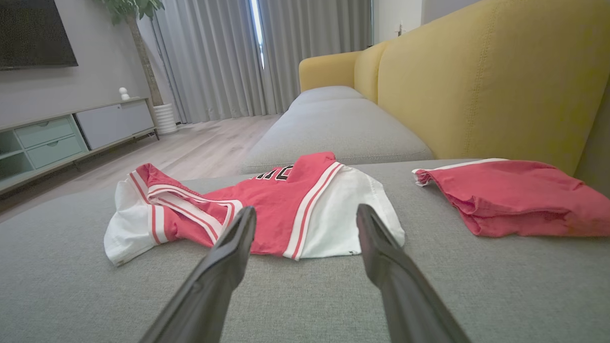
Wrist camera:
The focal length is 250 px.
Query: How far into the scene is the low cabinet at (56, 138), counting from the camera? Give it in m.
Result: 1.785m
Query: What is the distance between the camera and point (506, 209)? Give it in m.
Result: 0.247m
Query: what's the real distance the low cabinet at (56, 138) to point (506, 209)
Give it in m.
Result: 2.586m
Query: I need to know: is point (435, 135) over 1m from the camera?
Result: No
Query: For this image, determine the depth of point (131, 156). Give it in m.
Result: 2.371m
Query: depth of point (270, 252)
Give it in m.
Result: 0.249m
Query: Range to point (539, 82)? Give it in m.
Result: 0.508m
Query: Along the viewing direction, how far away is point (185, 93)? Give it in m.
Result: 3.807m
